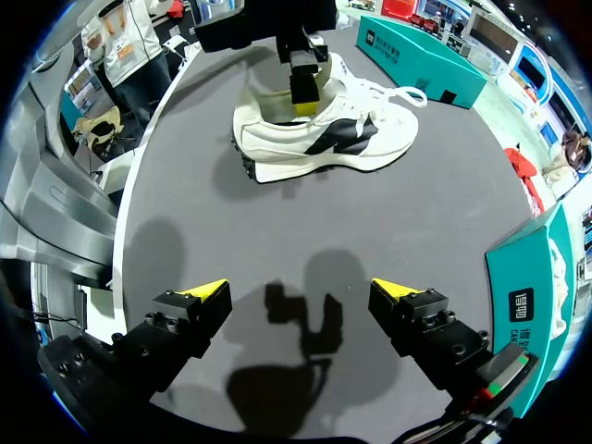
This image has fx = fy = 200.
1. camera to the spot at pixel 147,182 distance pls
It's roughly 279 millimetres from the lens.
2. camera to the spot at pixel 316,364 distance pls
I'd say 177 millimetres.
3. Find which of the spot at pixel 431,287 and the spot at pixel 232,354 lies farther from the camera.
It would be the spot at pixel 431,287.
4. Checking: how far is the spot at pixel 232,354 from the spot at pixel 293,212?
~201 millimetres
